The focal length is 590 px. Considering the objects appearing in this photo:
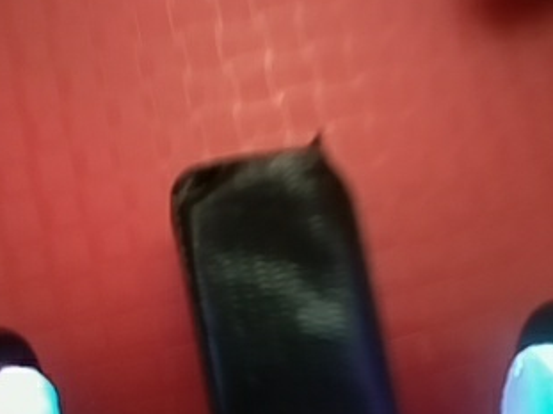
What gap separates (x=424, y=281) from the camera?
0.119 metres

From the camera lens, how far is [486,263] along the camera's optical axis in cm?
12.2

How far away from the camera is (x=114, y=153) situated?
11.0 cm

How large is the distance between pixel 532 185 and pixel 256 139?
59 mm

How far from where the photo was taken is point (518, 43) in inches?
4.88

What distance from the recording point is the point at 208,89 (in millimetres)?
113

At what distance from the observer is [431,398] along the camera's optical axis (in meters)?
0.119

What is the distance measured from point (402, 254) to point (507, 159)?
0.100 ft

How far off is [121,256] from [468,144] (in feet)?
0.239

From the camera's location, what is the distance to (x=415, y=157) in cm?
12.0

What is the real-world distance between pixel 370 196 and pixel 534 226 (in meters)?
0.036

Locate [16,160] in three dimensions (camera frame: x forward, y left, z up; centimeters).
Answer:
(10.6, 4.8, 0.8)

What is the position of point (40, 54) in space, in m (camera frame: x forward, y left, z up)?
(0.107, 0.045, 0.029)

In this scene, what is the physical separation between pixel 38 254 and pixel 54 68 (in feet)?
0.116

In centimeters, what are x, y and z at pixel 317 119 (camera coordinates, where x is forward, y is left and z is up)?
(11.6, -0.8, 1.7)

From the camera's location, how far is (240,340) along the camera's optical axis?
3.92 inches

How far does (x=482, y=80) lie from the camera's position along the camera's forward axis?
12.2 cm

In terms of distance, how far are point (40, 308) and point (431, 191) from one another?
0.079 metres
